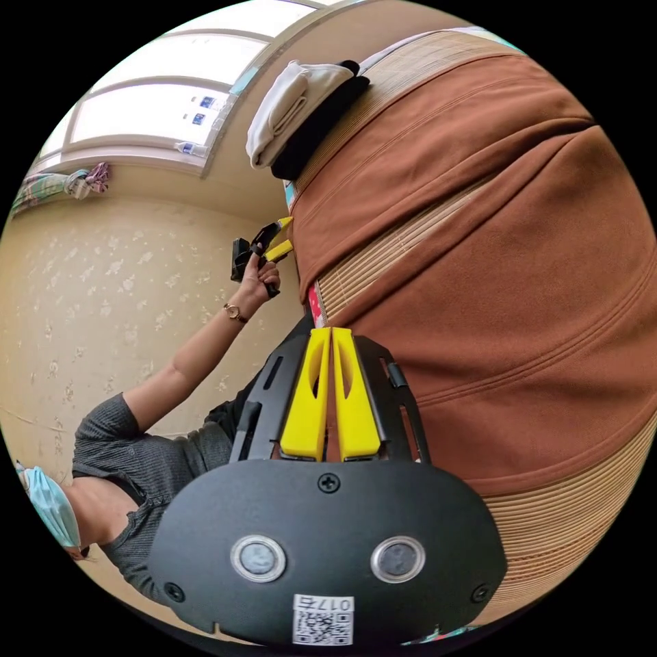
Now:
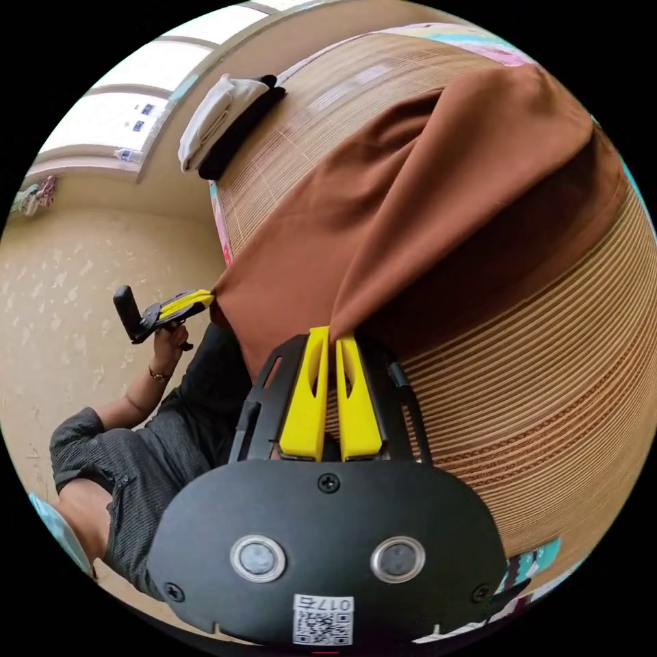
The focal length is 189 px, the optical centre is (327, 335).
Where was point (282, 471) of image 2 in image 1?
on the gripper
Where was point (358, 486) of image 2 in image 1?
on the gripper
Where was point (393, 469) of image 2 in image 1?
on the gripper
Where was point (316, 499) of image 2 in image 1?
on the gripper
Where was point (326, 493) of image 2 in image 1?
on the gripper
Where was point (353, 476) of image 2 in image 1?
on the gripper
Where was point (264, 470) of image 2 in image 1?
on the gripper
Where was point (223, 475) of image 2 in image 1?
on the gripper
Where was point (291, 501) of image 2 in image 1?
on the gripper
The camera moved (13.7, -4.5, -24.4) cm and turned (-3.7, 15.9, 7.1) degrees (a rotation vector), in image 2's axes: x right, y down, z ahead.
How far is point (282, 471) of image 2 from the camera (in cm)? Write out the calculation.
In image 1: it moves with the camera, so can't triangulate
Depth by eye: about 4.6 cm
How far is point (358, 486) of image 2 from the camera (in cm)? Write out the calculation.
In image 1: it moves with the camera, so can't triangulate
Depth by eye: about 4.2 cm
